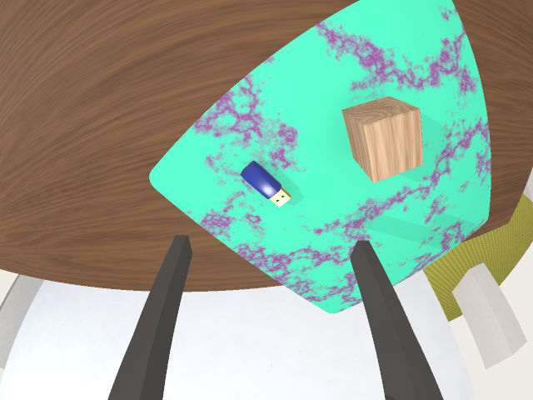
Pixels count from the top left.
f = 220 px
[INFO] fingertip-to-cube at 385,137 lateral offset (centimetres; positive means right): 6
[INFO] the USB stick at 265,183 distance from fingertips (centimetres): 6
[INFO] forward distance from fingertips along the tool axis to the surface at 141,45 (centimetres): 7
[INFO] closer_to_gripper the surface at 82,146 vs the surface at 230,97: surface at 230,97
